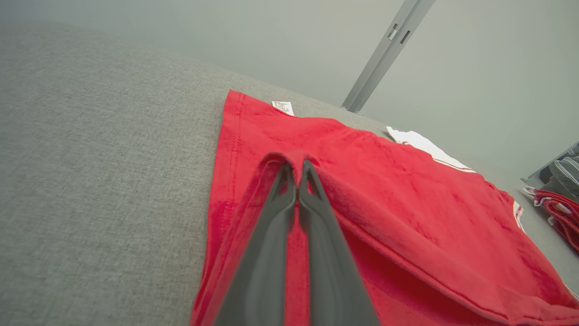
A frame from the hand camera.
Is pixel [348, 98] more in the foreground than pixel [71, 268]? Yes or no? no
camera to pixel [105, 270] distance pls
Measure in cm. Number only. 10.8
Straight-line distance, pixel [348, 98] to pixel [379, 268]? Measure in cm. Number only. 60.1
20 cm — is pixel [516, 188] closer than that to the camera? Yes or no? no
Please determine whether pixel [387, 107] is closer to the camera than pixel [78, 62]. Yes or no? no
I'd like the distance from the camera to pixel [379, 268]. Measure in cm. Number only. 16.0
